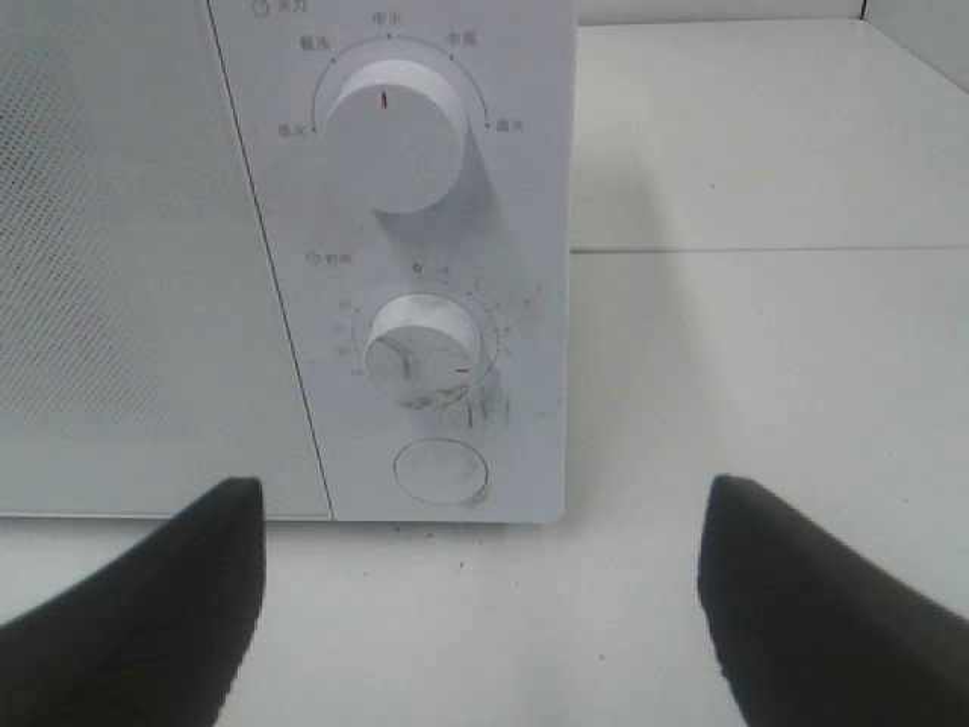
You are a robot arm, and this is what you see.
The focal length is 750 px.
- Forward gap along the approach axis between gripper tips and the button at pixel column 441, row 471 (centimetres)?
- about 14.9 centimetres
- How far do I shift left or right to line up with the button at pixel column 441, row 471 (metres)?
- left: 0.014 metres
